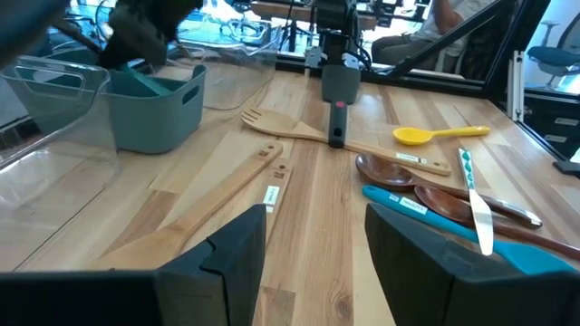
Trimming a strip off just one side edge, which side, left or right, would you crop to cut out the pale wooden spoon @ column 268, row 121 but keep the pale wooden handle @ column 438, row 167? left
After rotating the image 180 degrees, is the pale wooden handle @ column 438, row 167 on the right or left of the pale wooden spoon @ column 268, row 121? left
